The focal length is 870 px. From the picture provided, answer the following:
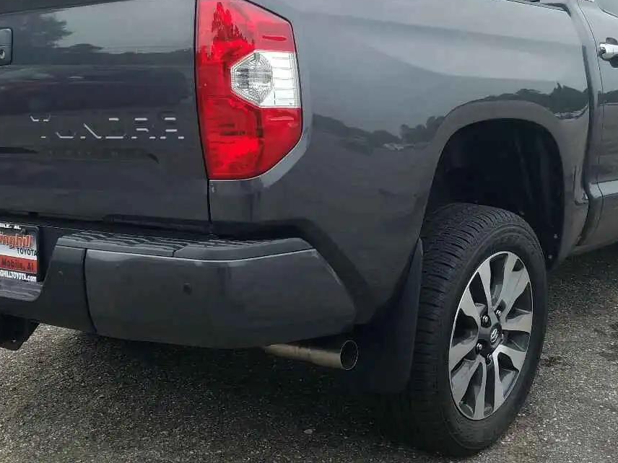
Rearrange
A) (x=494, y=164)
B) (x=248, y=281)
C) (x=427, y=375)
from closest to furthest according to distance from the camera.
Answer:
(x=248, y=281)
(x=427, y=375)
(x=494, y=164)

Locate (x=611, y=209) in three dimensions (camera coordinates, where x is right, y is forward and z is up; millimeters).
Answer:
(1238, 3511, 90)

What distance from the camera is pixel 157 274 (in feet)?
6.97

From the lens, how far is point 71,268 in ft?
7.37

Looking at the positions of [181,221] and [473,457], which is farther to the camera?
[473,457]

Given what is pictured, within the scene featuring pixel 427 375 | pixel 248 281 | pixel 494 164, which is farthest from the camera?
pixel 494 164

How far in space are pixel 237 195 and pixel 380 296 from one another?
53 cm

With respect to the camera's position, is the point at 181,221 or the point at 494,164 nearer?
the point at 181,221

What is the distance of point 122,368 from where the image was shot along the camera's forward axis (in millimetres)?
3577

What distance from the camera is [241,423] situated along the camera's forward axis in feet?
10.0

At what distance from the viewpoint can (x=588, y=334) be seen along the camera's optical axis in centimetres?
402

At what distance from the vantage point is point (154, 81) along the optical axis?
7.14 feet

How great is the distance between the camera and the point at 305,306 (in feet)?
7.24

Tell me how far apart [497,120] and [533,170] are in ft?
1.39

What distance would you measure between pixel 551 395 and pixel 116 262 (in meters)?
1.90

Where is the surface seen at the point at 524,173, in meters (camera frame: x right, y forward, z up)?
(0.79, 3.16, 0.21)

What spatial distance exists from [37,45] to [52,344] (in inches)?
71.8

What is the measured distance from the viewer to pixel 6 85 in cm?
248

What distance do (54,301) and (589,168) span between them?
206 cm

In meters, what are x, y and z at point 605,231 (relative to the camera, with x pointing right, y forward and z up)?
(1.23, 3.57, 0.00)

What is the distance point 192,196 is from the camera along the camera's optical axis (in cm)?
217

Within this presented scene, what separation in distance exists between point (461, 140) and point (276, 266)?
36.6 inches
